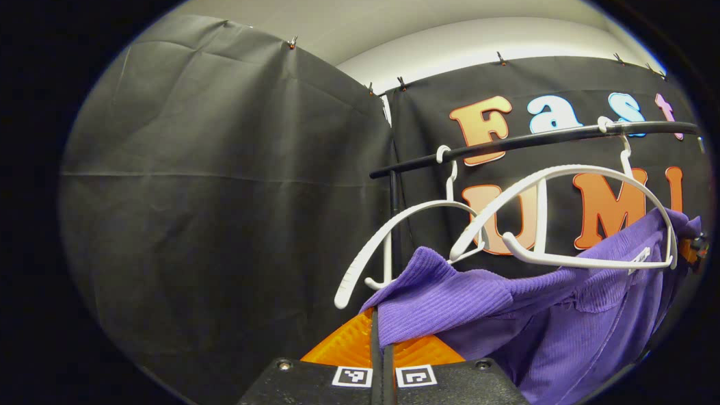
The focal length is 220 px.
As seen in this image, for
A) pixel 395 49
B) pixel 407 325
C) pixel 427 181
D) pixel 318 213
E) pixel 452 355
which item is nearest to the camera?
pixel 452 355

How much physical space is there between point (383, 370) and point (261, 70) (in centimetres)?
71.8

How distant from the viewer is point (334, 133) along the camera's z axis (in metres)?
0.693

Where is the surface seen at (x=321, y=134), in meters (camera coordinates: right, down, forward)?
(-0.124, -0.238, 0.640)

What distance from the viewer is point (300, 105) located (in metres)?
0.589

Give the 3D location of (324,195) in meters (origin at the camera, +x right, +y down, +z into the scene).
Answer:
(-0.100, -0.023, 0.604)

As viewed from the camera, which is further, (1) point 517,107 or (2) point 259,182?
(1) point 517,107

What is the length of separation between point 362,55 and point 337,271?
7.523ft

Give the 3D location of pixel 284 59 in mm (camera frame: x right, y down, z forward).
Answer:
(-269, -534, 548)

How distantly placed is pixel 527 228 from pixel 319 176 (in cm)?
70.2

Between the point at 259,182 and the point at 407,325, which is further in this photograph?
the point at 259,182

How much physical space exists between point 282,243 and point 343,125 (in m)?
0.515

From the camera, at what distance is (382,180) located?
0.873m

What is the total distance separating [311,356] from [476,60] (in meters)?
1.270

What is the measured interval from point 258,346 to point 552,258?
521mm

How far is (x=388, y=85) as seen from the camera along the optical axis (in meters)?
1.069

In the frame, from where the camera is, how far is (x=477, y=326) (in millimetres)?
110

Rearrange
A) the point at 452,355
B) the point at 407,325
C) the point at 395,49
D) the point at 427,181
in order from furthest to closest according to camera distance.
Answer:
the point at 395,49, the point at 427,181, the point at 407,325, the point at 452,355

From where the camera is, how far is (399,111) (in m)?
1.019

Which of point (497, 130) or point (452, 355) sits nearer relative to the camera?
point (452, 355)

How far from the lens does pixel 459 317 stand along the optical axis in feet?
0.295

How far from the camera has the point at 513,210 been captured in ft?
2.043

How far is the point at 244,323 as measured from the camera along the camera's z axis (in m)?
0.332
